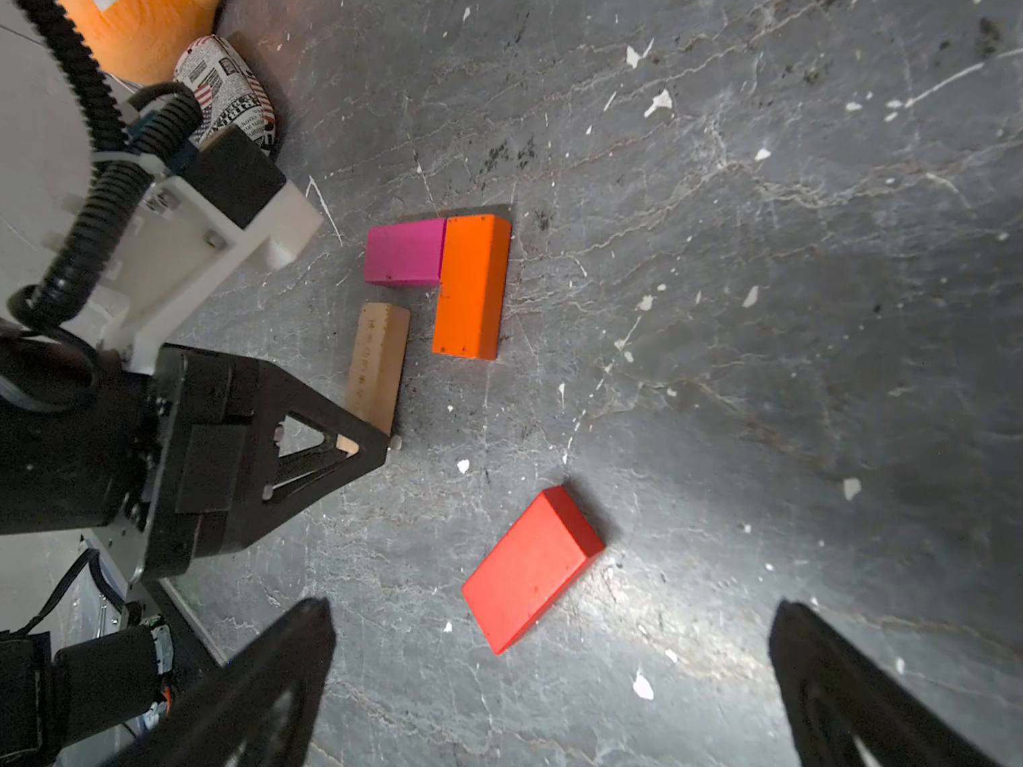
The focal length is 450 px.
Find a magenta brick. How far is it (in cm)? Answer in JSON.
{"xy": [404, 249], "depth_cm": 22.9}
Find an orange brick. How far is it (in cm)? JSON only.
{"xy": [476, 246], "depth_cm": 20.3}
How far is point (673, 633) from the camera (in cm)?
15.8
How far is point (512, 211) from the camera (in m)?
0.212
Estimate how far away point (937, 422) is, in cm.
12.3
